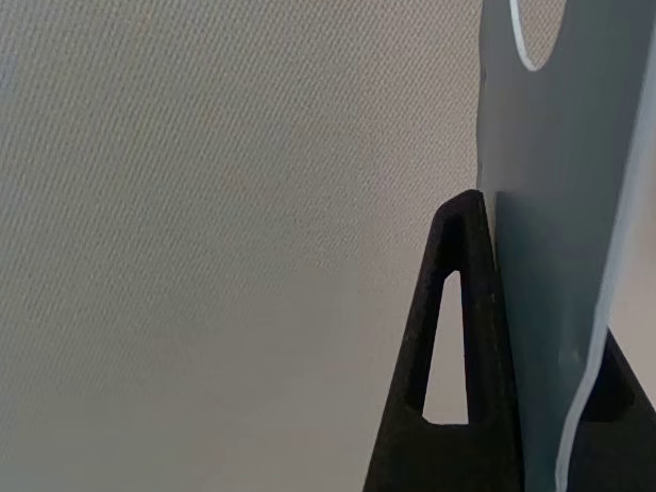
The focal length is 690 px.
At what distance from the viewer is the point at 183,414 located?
0.772 feet

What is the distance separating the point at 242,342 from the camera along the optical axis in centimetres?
22.3

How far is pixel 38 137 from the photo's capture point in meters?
0.168

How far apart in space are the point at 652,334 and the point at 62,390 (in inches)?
9.12

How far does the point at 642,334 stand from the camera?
0.935 feet

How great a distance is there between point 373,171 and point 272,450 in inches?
4.66

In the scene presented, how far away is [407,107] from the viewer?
7.43 inches

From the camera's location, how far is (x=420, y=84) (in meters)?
0.186

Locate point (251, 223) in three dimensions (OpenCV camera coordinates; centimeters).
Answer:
(-2.1, -0.6, 19.8)

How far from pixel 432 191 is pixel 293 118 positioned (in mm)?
51

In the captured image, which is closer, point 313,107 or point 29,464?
point 313,107

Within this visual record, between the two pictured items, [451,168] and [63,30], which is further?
[451,168]

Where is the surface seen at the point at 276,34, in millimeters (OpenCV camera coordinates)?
(-12, -51, 168)

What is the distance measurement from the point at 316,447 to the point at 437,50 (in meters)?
0.157

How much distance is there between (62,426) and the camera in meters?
0.224

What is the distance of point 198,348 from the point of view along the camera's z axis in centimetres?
21.9

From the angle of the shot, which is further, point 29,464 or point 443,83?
point 29,464
